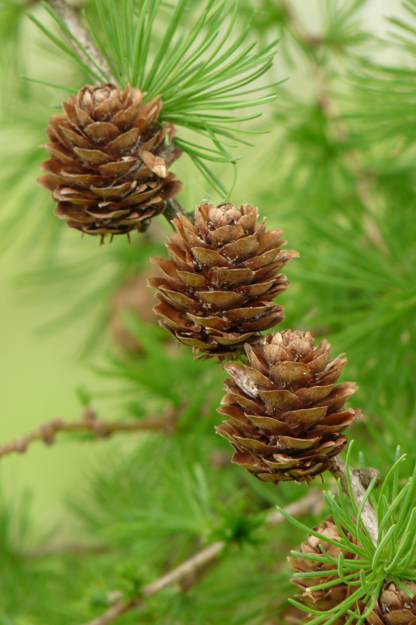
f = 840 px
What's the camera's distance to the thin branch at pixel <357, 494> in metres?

0.155

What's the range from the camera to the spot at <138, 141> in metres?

0.170

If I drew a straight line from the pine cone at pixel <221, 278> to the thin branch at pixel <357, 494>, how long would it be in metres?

0.047

